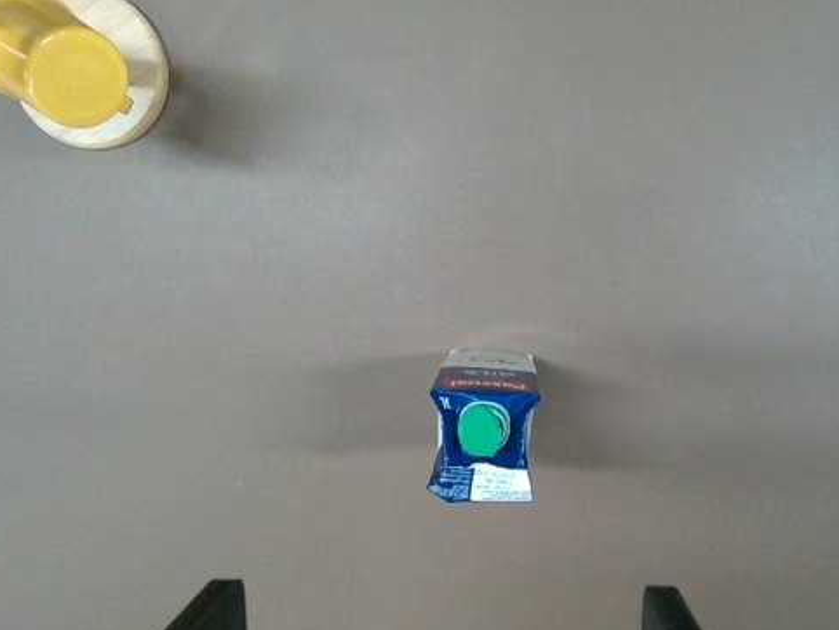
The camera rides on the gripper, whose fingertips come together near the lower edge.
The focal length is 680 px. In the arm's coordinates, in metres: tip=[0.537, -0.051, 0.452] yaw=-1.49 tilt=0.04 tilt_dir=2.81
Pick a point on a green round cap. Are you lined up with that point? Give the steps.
Green round cap: pixel (484, 422)
Going straight down, the gripper lands at: (477, 418)
Gap right in the image ≈ 0.005 m
Gap up in the image ≈ -0.002 m
Image right, in the arm's axes = (cos(yaw), sin(yaw)) = (cos(-1.49), sin(-1.49)) = (0.081, -0.997)
Image up, in the arm's axes = (-sin(yaw), cos(yaw)) = (0.997, 0.081)
Move = gap right × image right + gap up × image up = 0.005 × (0.081, -0.997) + (-0.002) × (0.997, 0.081) = (-0.002, -0.005) m
Goal = tip + move = (0.537, -0.051) + (-0.002, -0.005) = (0.535, -0.056) m
Length of the move = √((-0.002)² + (-0.005)²) = 0.005 m
Lined up (within 0.02 m)? 0.005 < 0.02, so yes
